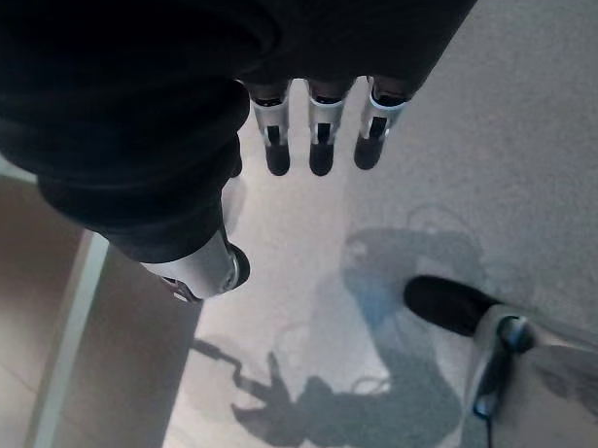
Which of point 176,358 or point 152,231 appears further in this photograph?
point 176,358

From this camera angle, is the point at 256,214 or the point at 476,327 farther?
the point at 256,214

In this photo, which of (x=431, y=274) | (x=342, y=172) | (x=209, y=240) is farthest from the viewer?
(x=342, y=172)

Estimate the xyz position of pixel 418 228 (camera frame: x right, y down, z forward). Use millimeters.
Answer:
(186, 8, 488)

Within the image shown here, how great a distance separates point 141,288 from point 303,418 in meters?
0.44

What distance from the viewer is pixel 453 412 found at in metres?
0.44

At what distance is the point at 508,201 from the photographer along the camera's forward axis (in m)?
0.45

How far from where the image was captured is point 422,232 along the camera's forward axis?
0.48 meters

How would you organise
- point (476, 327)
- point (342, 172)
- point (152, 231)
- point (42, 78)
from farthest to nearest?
point (342, 172) > point (476, 327) > point (152, 231) > point (42, 78)

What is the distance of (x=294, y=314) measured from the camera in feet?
1.77

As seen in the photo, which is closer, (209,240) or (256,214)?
(209,240)

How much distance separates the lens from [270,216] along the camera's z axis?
1.915 ft

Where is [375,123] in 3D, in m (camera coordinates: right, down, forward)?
(0.040, -0.052, 0.164)

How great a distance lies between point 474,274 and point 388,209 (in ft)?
0.51

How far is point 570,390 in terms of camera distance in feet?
0.70

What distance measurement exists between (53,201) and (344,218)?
48.4cm

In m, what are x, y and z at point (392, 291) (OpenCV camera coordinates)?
(0.148, 0.107, 0.491)

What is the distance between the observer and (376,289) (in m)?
0.50

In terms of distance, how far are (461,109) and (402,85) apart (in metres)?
0.45

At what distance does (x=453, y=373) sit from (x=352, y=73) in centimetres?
50.2

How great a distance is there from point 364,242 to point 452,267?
0.442 ft

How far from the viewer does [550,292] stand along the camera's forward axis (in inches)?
16.61

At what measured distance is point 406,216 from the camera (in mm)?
496
